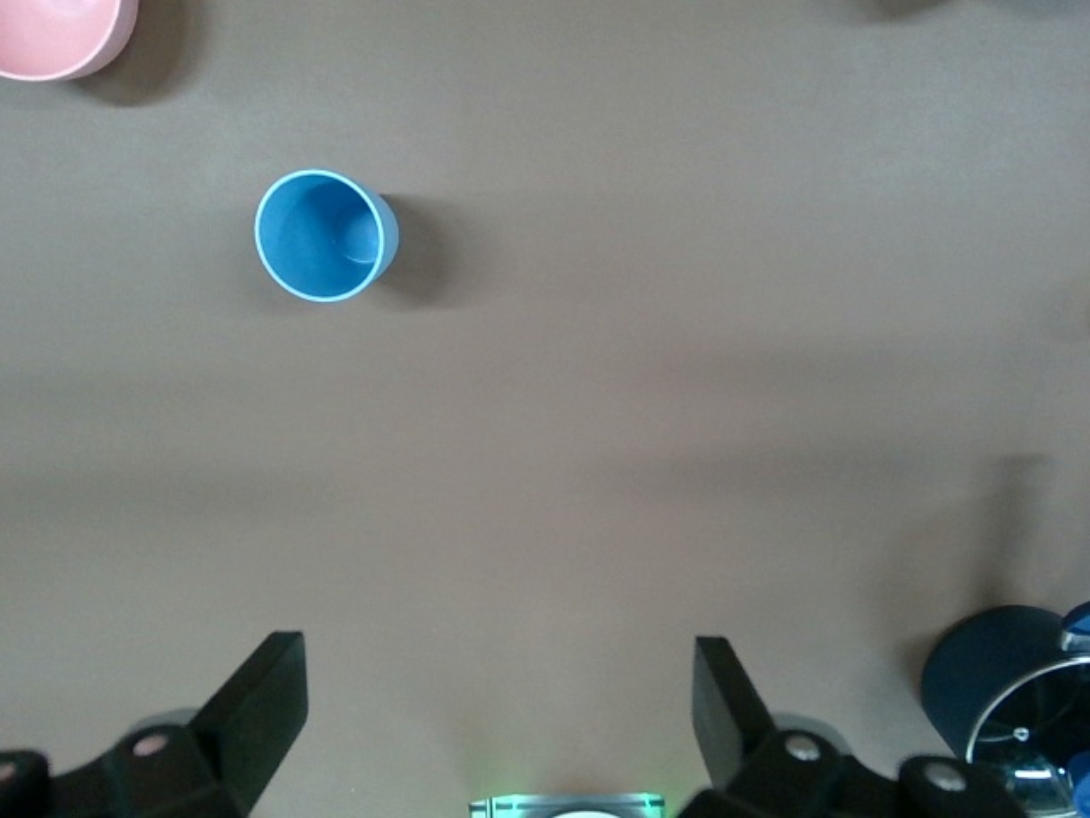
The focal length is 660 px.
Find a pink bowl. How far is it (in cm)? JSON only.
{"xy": [51, 38], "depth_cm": 45.1}
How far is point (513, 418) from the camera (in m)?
0.55
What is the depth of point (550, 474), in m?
0.56
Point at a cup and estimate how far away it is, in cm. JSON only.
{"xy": [324, 229], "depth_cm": 48.8}
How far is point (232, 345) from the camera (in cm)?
52.4
